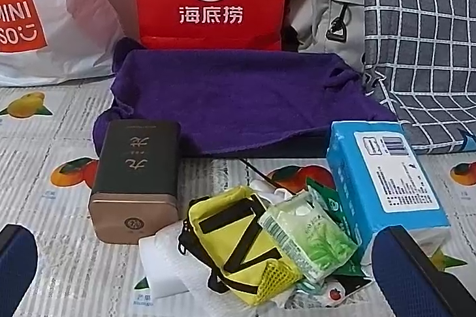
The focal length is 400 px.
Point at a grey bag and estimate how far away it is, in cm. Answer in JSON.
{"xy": [327, 14], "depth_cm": 61.1}
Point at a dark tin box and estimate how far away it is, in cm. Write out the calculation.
Pixel: (138, 177)
Edge pixels: (94, 182), (177, 182)
Apparent size = 177 - 94 = 83 px
Physical size ≈ 7.7 cm
Distance = focal length · physical size / apparent size = 400 · 7.7 / 83 = 37.1 cm
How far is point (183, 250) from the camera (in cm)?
31.9
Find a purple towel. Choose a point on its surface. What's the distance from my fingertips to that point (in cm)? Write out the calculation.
Where the fingertips would meet: at (205, 218), depth ≈ 13.1 cm
Purple towel: at (245, 98), depth ≈ 56.8 cm
Forward = object depth - fingertip depth = 56.8 - 13.1 = 43.7 cm
Right of the fingertips ≈ 5.7 cm
Down from the fingertips ≈ -5.6 cm
Distance = √(forward² + right² + down²) = √(43.7² + 5.7² + (-5.6)²) = 44.4 cm
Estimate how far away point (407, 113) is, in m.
0.51
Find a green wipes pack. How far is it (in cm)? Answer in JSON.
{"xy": [307, 232], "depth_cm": 31.3}
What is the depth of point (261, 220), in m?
0.33
